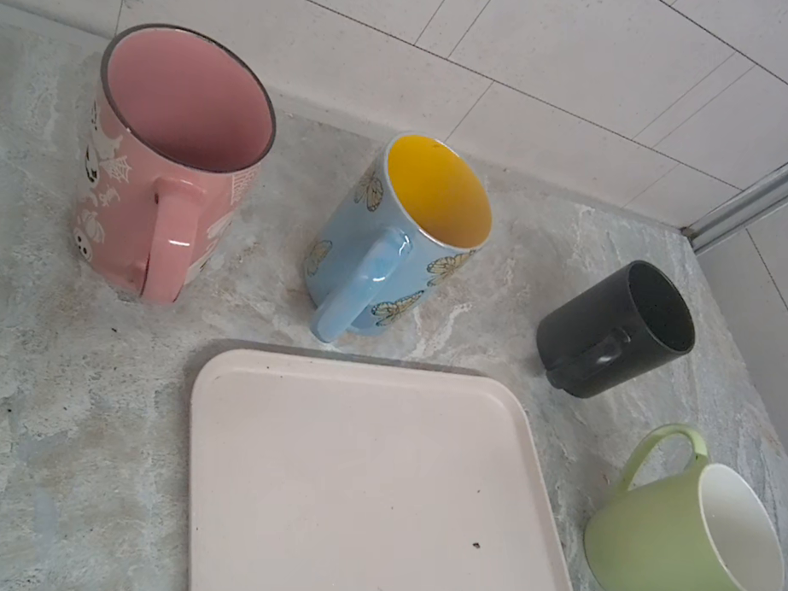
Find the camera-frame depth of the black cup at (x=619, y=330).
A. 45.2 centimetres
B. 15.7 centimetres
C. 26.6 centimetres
A

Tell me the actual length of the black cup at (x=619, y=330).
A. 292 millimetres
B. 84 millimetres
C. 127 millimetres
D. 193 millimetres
C

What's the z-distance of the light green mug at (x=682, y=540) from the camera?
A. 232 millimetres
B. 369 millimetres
B

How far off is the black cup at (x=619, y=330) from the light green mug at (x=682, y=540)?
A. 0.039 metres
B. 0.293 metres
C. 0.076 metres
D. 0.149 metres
D

